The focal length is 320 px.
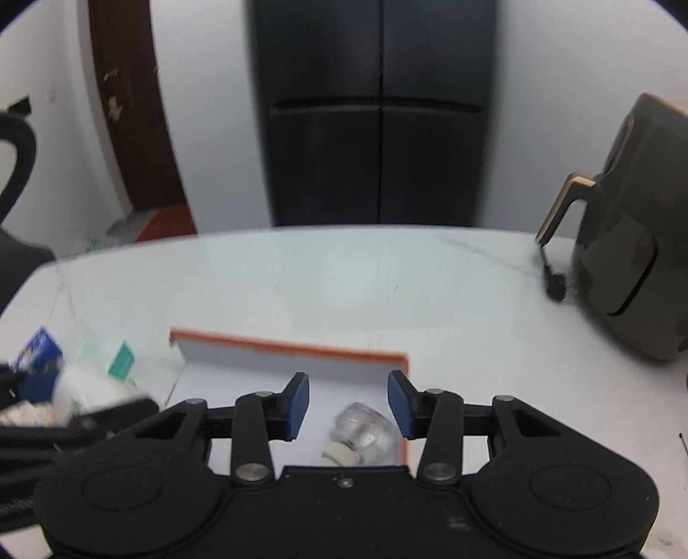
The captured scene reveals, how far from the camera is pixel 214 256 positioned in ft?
1.49

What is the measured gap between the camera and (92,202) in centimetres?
167.7

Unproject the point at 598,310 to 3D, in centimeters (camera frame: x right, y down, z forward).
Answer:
(32.4, 0.9, 32.0)

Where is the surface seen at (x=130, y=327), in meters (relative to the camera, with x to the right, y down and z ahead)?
(-0.285, 0.031, 0.355)

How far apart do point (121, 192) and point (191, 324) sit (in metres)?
2.38

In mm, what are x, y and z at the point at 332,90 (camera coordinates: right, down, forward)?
(-50, -741, 939)

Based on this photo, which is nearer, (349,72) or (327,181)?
(349,72)

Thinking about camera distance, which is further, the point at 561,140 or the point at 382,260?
the point at 561,140

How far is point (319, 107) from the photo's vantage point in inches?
38.74

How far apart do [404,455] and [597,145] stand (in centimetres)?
80.7

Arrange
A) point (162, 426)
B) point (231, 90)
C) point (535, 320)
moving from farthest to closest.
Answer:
point (231, 90) → point (535, 320) → point (162, 426)

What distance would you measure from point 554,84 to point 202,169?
1251 mm

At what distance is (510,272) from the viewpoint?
40.7 cm

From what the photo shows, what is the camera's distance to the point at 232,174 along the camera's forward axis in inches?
44.28

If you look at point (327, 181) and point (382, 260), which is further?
point (327, 181)

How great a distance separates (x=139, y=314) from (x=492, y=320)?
1.484ft

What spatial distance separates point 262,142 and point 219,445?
3.659ft

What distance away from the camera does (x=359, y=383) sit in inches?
11.29

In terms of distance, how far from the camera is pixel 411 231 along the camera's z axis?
1.569ft

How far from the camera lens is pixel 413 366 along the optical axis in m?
0.31

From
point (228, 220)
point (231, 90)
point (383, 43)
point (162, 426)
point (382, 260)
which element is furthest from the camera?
point (228, 220)

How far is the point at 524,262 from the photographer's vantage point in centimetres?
42.3

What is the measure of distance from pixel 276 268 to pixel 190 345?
172 millimetres
